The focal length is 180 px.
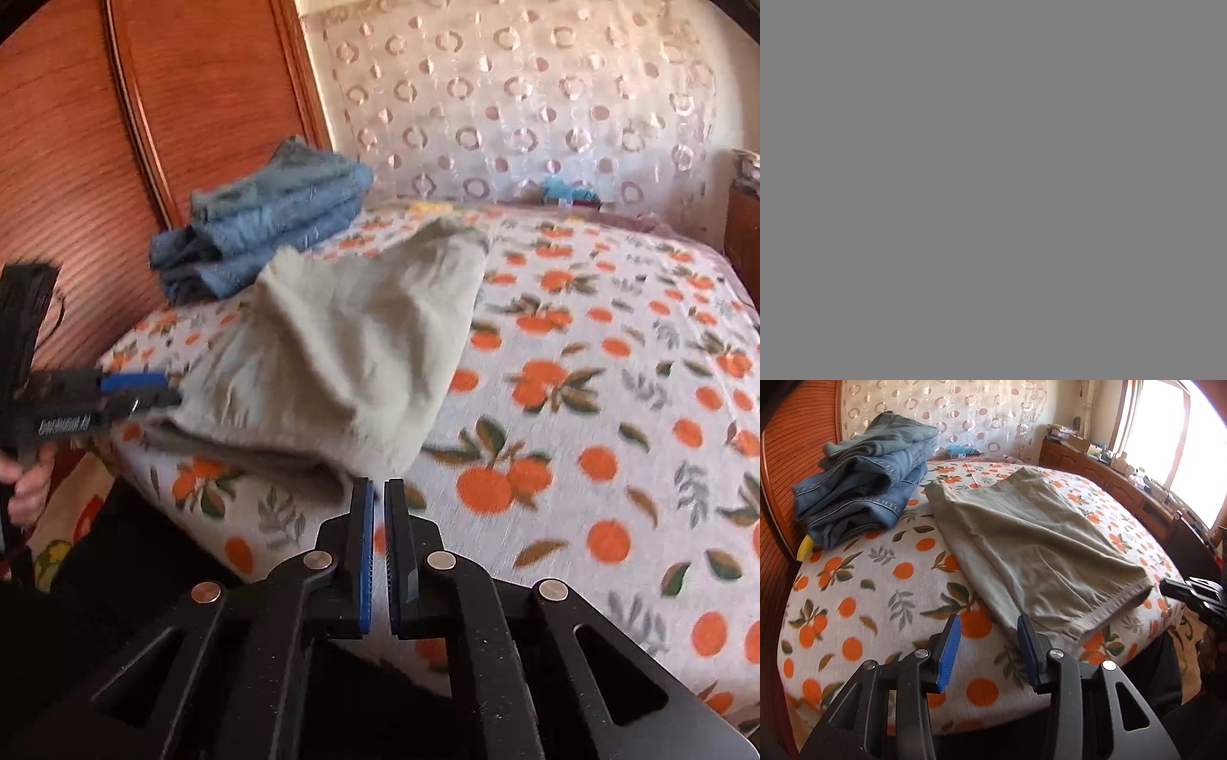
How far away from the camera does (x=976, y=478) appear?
0.329 metres

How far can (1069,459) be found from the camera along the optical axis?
1.494m

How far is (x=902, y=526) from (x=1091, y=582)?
225 millimetres

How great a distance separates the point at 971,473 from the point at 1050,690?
0.396 metres

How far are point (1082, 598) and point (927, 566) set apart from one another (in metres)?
0.148

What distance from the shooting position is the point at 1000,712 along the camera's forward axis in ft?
0.305

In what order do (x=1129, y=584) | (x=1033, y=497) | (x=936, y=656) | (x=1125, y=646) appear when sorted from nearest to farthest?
(x=936, y=656) < (x=1125, y=646) < (x=1129, y=584) < (x=1033, y=497)

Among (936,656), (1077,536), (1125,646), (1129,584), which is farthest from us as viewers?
(1077,536)

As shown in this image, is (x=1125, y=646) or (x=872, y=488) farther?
(x=872, y=488)

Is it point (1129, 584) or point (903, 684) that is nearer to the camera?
point (903, 684)

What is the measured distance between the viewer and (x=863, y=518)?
0.161 meters

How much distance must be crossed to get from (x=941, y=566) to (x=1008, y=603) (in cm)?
7.0

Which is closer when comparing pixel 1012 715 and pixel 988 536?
pixel 1012 715

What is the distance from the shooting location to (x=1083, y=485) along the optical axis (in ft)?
1.371

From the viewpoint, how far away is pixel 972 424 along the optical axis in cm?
143.5

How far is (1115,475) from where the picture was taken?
3.526 ft

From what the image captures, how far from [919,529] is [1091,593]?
0.651 ft

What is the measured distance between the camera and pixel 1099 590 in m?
0.159

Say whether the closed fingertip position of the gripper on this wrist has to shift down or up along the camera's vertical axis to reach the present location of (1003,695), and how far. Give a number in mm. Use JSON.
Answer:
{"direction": "down", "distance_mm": 44}

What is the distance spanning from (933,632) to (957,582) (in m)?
0.049

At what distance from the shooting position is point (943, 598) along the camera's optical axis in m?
0.143

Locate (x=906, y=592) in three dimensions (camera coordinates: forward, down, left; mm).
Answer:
(141, 14, 70)

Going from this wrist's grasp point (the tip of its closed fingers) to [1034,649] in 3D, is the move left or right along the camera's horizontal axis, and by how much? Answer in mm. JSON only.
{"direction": "right", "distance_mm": 22}

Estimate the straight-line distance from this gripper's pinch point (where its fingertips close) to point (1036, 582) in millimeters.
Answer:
59

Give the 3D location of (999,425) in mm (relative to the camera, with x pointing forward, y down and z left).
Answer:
(1489, -1685, -116)

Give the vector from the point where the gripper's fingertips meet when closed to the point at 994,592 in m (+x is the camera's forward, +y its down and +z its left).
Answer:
(0.018, -0.021, -0.004)

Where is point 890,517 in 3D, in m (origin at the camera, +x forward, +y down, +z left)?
(0.180, -0.069, 0.115)
